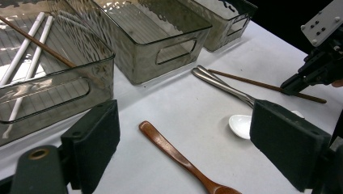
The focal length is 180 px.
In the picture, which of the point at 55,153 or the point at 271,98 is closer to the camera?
the point at 55,153

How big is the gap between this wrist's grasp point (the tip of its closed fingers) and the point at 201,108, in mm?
168

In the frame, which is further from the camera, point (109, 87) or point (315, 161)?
point (109, 87)

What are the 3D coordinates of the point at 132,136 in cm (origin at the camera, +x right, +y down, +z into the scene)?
(-4.9, 4.9, 22.2)

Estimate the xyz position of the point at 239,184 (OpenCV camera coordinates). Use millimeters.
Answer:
(84, 107, 213)

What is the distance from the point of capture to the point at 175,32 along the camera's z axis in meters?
0.368

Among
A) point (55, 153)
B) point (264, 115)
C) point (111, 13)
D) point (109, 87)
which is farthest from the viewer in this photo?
point (111, 13)

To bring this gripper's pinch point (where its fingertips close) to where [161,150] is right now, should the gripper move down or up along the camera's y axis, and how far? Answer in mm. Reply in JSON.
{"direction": "down", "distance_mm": 59}

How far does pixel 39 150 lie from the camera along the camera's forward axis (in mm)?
63

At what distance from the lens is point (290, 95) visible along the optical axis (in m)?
0.349

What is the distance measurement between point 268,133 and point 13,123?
0.703 ft

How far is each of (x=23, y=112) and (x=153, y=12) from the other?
316 millimetres

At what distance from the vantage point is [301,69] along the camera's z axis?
32.8cm

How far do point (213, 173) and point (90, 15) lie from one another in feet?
1.001

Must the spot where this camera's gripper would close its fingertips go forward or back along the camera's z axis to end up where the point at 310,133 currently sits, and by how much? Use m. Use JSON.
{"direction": "back", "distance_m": 0.050}

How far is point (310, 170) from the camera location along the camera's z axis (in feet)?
0.211

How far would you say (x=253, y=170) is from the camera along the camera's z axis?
23.0 cm

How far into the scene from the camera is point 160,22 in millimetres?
392

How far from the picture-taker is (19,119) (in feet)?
0.553

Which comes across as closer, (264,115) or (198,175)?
(264,115)

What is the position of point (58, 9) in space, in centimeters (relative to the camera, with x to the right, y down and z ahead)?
(-18.4, -14.4, 28.5)

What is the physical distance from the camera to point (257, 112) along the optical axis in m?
0.090

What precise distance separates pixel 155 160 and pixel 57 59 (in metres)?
0.214

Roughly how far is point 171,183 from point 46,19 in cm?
35.9

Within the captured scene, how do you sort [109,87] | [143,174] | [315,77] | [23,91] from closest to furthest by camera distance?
[23,91] < [143,174] < [109,87] < [315,77]

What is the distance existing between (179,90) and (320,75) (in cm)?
23.4

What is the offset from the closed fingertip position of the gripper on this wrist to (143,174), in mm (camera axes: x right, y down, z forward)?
(-40, 80, 82)
